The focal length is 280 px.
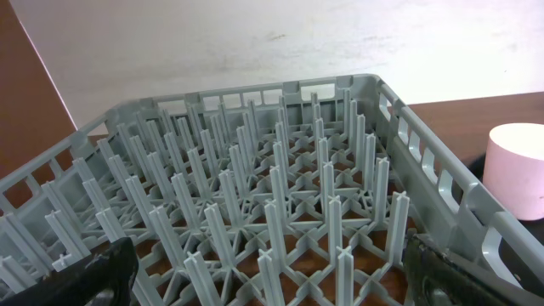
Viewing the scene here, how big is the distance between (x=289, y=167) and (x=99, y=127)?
367 mm

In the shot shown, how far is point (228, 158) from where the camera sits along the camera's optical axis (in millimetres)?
463

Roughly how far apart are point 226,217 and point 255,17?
39.2cm

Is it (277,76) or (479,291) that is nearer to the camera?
(479,291)

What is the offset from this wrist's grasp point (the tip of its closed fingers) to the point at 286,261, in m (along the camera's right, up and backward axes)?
(0.015, -0.074, -0.181)

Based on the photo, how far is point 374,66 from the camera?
563 mm

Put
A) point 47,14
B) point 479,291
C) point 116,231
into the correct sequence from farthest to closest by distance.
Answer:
point 47,14
point 116,231
point 479,291

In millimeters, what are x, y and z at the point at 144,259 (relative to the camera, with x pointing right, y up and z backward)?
(-140, -116, -300)

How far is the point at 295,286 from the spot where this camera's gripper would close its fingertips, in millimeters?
186

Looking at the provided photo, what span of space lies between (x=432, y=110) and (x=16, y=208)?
27.45 inches

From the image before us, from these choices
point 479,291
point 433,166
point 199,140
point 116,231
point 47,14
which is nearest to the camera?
point 479,291

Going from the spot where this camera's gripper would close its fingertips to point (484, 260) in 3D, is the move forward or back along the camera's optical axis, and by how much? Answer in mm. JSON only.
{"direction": "forward", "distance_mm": 98}

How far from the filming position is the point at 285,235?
31.3cm

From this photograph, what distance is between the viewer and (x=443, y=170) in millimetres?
253

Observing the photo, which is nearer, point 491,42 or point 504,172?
point 504,172

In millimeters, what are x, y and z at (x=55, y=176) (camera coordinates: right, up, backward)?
(-308, -32, -388)

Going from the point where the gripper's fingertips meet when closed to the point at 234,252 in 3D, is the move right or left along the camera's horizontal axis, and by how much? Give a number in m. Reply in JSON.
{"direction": "left", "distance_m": 0.038}

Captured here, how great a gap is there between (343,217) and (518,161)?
0.578ft

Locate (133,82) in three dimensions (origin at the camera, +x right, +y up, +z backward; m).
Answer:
(-0.311, 0.160, -0.615)

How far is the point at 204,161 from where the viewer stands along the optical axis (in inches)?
17.86

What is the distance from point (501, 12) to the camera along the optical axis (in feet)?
1.635

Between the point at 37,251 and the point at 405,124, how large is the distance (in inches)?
19.12

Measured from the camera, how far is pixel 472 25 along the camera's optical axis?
0.512 metres

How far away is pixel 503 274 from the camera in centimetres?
18.1

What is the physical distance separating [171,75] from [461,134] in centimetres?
57.5

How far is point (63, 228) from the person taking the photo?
0.272 metres
